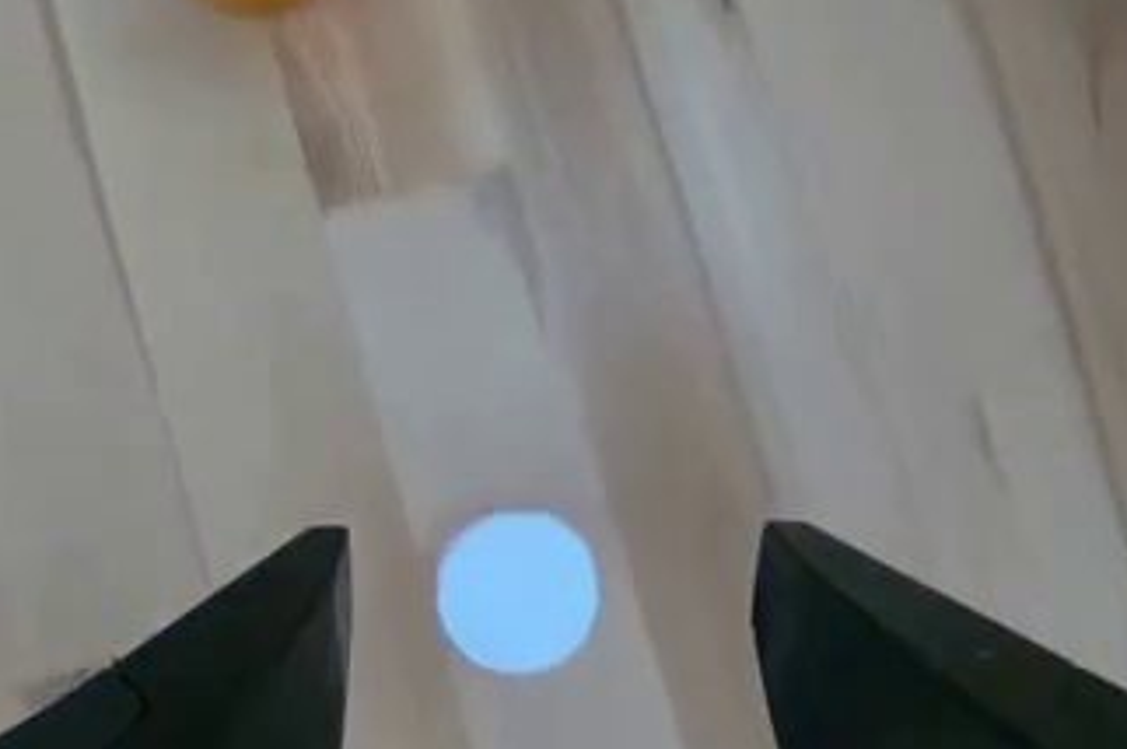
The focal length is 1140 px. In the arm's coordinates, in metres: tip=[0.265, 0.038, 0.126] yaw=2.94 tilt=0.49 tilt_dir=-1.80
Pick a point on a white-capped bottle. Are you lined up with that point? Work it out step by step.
White-capped bottle: pixel (519, 596)
Spot straight below the gripper: (510, 562)
Error right in the picture ≈ 0.002 m
Error up in the picture ≈ -0.006 m
Picture right, in the arm's axes = (cos(yaw), sin(yaw)) = (cos(2.94), sin(2.94)) = (-0.980, 0.200)
Picture up, in the arm's axes = (-sin(yaw), cos(yaw)) = (-0.200, -0.980)
Move = error right * picture right + error up * picture up = 0.002 * (-0.980, 0.200) + (-0.006) * (-0.200, -0.980) = (-0.001, 0.006) m
Target = tip + move = (0.265, 0.038) + (-0.001, 0.006) = (0.264, 0.044) m
Distance to move = sqrt((-0.001)^2 + 0.006^2) = 0.006 m
Lined up (within 0.02 m)? 0.006 < 0.02, so yes
